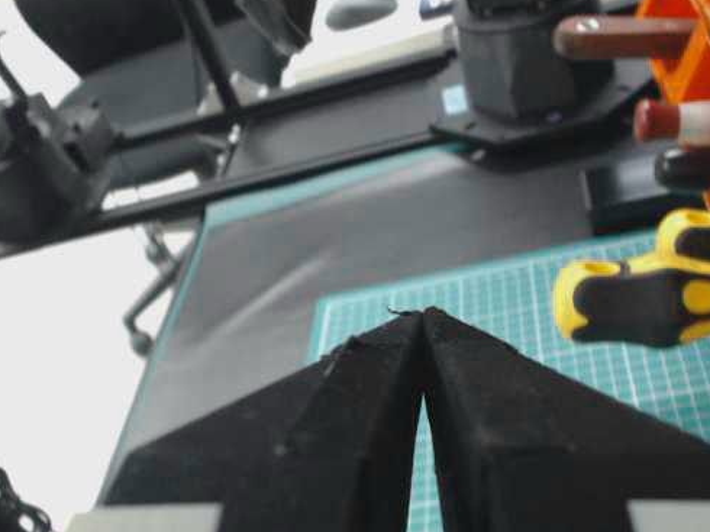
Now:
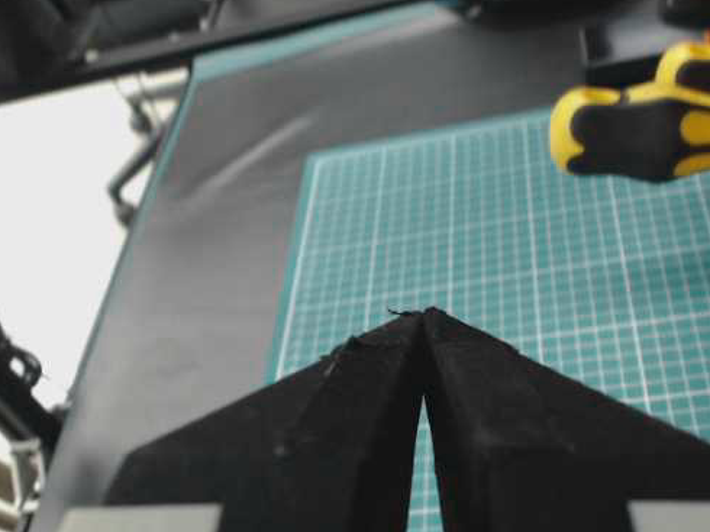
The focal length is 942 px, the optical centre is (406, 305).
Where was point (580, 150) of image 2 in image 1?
[584, 321]
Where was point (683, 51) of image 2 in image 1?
[681, 218]
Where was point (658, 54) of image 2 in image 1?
[659, 195]
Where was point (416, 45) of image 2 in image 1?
[422, 189]
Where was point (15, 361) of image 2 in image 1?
[24, 518]
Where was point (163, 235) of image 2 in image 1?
[175, 384]
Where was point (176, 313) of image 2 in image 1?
hidden
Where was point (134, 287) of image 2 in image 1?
[146, 438]
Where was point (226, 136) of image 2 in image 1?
[238, 282]
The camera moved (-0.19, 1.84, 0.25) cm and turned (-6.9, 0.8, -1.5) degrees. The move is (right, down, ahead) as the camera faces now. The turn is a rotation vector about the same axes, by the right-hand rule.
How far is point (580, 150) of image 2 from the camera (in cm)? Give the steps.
Same point in image 1: (584, 321)
Lens distortion: small
With the camera's turn undone = (584, 321) rotated by (6.9, -0.8, 1.5) degrees = (572, 212)
Shift in y = 212 - 150 = 62 px
Pixels from centre = 212 - 305 = -93 px
Depth = (focal length * move down - pixels from centre * move ahead) / shift = (942 * 1.84 - (-93) * 0.25) / 62 = (1733.28 - (-23.25)) / 62 = 1756.53 / 62 = 28.3 cm
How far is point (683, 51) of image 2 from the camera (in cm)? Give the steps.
Same point in image 1: (681, 218)
Lens distortion: small
With the camera's turn undone = (681, 218) rotated by (6.9, -0.8, 1.5) degrees = (675, 110)
Shift in y = 110 - 51 = 59 px
Pixels from centre = 110 - 305 = -195 px
Depth = (focal length * move down - pixels from centre * move ahead) / shift = (942 * 1.84 - (-195) * 0.25) / 59 = (1733.28 - (-48.75)) / 59 = 1782.03 / 59 = 30.2 cm
